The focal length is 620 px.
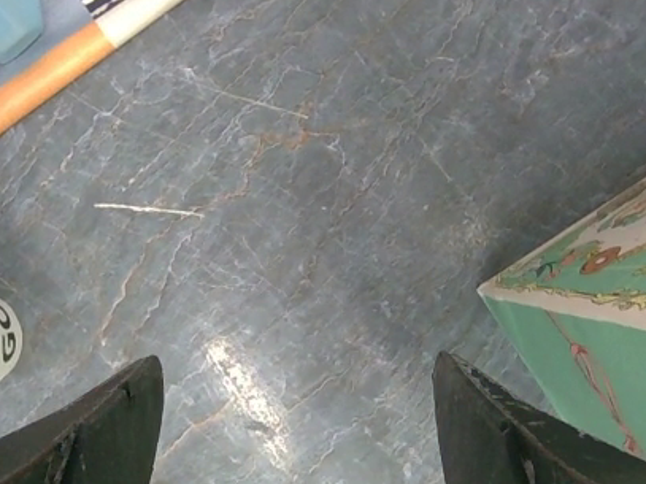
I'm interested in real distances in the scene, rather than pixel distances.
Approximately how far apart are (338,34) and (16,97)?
20.2 centimetres

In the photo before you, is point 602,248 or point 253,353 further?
point 253,353

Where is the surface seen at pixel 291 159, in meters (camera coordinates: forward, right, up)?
(0.394, -0.020, 0.051)

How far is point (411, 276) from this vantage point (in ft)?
1.281

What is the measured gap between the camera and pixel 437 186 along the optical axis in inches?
15.49

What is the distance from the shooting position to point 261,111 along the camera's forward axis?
1.297ft

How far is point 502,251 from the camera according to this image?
1.284 ft

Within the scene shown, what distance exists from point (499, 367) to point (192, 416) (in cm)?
19.5

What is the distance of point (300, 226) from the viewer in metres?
0.392

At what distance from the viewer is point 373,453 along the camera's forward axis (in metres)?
0.384

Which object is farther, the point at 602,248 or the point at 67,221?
the point at 67,221

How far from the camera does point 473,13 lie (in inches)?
15.73

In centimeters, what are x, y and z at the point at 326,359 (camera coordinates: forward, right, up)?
(38.7, 0.2, -7.4)

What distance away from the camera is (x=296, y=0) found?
1.309 ft

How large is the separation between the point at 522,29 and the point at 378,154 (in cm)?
11.8

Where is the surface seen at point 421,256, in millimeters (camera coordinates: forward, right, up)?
(391, 61, -9)

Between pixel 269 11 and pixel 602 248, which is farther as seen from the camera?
pixel 269 11

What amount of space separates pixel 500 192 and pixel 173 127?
0.208 m

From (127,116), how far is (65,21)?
0.070 meters

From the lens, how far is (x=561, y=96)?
39.7 cm

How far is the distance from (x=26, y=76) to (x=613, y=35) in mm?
363
